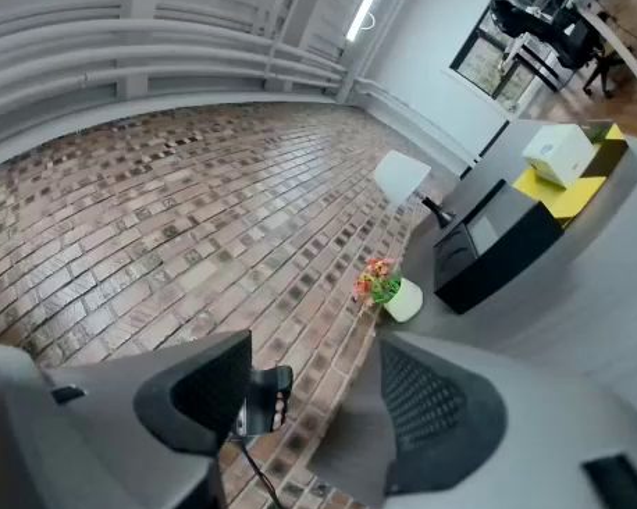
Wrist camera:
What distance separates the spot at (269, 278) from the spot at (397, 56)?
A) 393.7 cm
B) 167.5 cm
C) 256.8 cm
A)
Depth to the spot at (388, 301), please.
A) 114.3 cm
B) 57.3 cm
B)
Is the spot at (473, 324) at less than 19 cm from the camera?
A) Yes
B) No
B)
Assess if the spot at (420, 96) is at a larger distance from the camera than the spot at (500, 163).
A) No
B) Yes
B)
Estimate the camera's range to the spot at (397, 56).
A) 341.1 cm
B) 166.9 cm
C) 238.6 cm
C)
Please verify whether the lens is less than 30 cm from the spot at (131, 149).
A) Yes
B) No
B)
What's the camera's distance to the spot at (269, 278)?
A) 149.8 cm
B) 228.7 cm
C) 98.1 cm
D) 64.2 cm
D)
